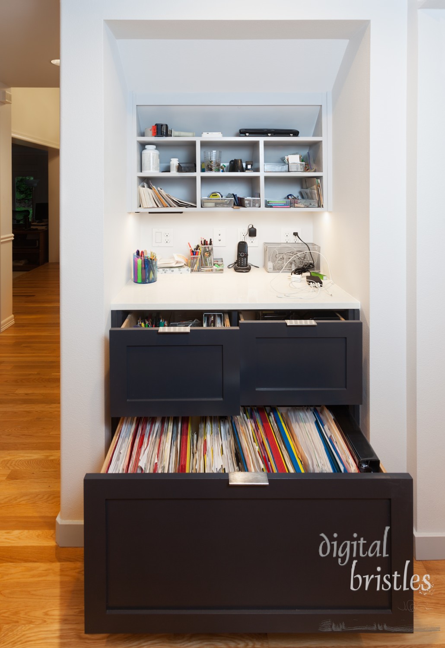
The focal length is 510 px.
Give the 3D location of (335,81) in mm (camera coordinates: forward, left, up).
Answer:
(2277, -502, 1079)

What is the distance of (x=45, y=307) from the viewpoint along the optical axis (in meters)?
6.37

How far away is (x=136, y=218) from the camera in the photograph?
2.63 metres

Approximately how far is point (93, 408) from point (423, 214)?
1.35 meters

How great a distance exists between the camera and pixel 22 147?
11.1 meters

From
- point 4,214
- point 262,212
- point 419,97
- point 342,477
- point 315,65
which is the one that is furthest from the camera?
point 4,214

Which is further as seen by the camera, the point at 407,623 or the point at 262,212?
the point at 262,212

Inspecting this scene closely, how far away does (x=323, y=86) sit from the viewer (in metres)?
2.33

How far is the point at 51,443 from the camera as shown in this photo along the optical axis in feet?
9.20

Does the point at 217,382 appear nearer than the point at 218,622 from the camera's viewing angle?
No

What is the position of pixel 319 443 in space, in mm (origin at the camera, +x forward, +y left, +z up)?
(1803, -342, -420)

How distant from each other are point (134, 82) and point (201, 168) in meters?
0.50

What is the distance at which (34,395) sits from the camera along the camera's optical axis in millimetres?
3525

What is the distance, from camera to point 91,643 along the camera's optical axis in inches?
59.6

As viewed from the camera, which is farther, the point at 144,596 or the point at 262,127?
the point at 262,127

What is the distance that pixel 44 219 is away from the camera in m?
12.1

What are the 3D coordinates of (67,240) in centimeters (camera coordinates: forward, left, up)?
(181, 55, 30)

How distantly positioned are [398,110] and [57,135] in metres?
8.00

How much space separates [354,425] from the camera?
188 cm

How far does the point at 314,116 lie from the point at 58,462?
2128 mm

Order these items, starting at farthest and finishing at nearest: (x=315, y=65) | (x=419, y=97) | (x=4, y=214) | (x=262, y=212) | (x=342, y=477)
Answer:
(x=4, y=214) → (x=262, y=212) → (x=315, y=65) → (x=419, y=97) → (x=342, y=477)

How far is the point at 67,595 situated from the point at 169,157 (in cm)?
201

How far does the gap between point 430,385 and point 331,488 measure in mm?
692
